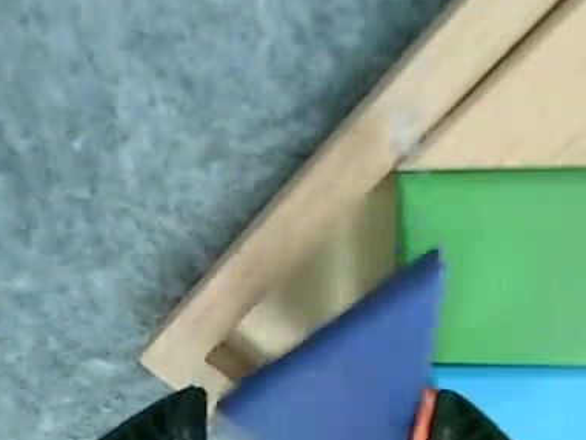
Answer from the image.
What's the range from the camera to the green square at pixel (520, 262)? 116 millimeters
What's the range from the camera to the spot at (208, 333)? 131 millimeters
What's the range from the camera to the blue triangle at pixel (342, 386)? 115 millimeters
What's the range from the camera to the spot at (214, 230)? 129 millimeters
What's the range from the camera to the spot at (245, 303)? 128 millimeters
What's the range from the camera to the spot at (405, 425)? 117 millimeters
